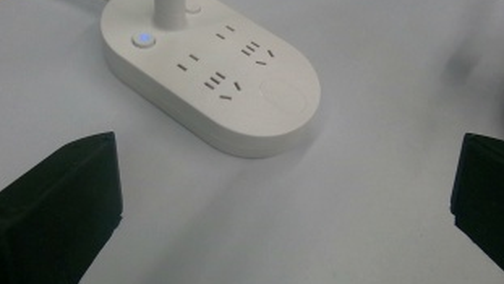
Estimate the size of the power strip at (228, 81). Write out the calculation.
Actual span ≈ 17.5 cm
Edge pixels: (107, 5), (305, 129)
Span in the image = √((305 - 107)² + (129 - 5)²) = 234 px
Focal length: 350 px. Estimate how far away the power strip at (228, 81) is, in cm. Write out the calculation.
Distance from the camera = focal length × actual span / span in the image = 350 × 17.5 / 234 = 26.2 cm
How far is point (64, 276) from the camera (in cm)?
6.7
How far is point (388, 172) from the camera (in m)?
0.267
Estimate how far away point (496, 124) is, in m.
0.320
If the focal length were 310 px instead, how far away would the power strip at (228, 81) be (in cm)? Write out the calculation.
Distance from the camera = focal length × actual span / span in the image = 310 × 17.5 / 234 = 23.2 cm
